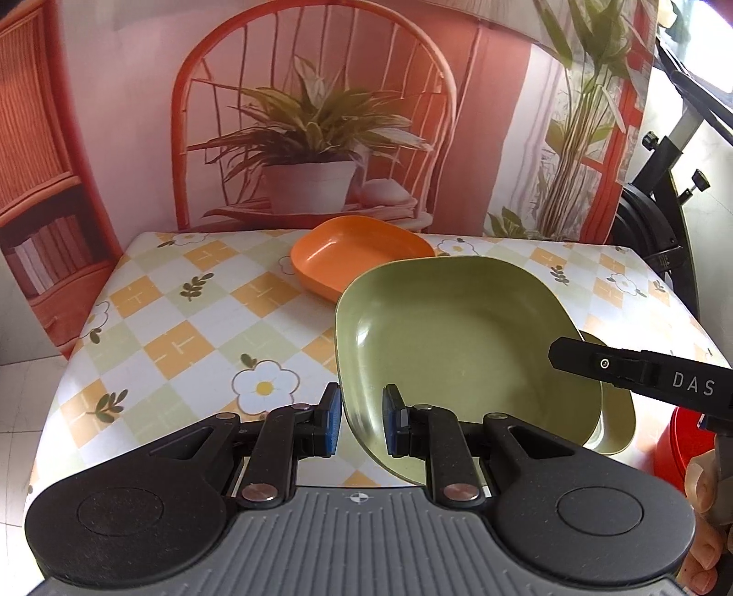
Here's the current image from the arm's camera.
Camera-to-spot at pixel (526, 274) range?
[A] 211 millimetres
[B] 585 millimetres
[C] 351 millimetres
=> A
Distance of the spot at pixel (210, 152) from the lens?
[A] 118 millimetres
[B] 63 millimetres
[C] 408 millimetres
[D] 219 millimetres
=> C
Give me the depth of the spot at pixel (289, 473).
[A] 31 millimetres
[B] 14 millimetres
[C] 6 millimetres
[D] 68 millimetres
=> D
